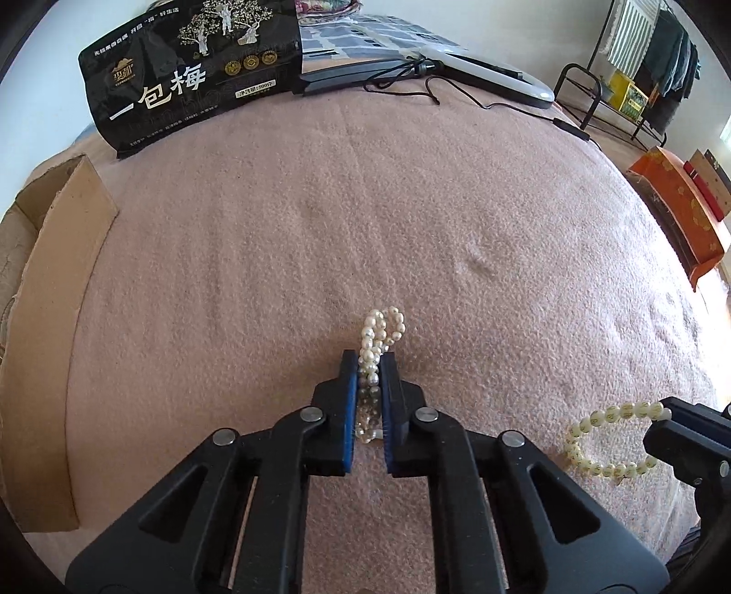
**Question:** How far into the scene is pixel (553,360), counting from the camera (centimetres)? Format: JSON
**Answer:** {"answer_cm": 12.6}

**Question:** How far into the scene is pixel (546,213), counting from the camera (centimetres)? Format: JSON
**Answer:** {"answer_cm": 18.2}

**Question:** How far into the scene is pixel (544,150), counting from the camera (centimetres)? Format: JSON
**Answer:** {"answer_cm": 23.9}

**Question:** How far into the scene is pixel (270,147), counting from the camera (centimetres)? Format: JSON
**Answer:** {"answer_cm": 19.6}

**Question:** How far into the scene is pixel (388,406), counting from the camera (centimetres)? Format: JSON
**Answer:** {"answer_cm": 8.5}

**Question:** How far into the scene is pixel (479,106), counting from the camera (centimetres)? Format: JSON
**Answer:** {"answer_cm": 27.2}

